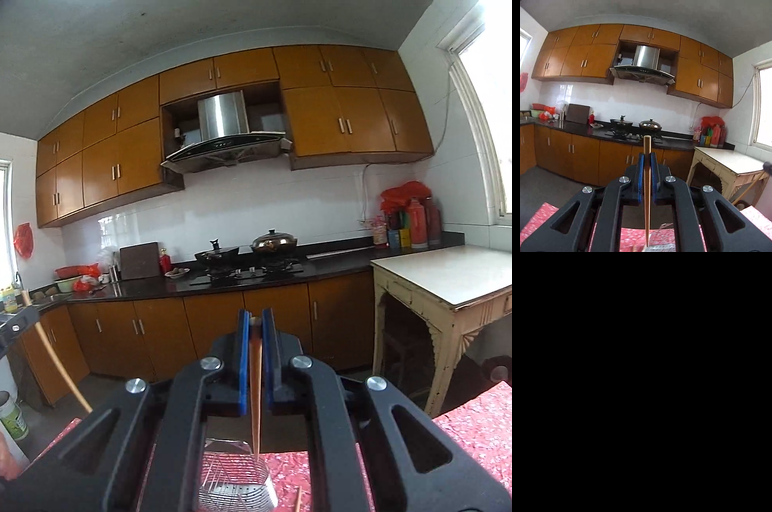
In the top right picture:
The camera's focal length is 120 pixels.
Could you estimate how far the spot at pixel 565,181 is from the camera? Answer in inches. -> About 49.2 inches.
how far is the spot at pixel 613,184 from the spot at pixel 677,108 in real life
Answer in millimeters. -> roughly 1942 millimeters
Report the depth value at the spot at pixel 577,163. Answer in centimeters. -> Estimated at 128.5 centimeters.
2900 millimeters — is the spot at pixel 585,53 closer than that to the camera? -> yes
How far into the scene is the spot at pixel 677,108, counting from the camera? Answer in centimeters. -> The camera is 191.1 centimeters from the spot at pixel 677,108.
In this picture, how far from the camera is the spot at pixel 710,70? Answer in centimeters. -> Roughly 152.7 centimeters.
